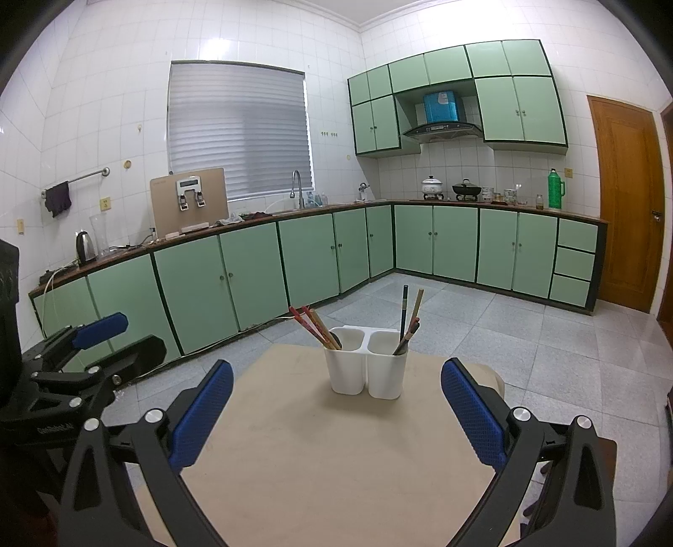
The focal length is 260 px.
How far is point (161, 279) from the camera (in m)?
1.223
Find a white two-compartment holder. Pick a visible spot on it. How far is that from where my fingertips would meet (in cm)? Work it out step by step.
Where the fingertips would meet: pixel (339, 358), depth ≈ 12.9 cm
White two-compartment holder: pixel (365, 359), depth ≈ 42.4 cm
Ahead = object depth - fingertip depth = 42.4 - 12.9 = 29.5 cm
Right of the fingertips ≈ 4.7 cm
Down from the fingertips ≈ 8.7 cm
Straight-line distance = √(ahead² + right² + down²) = √(29.5² + 4.7² + 8.7²) = 31.1 cm
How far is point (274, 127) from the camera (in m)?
1.998
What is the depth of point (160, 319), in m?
1.247
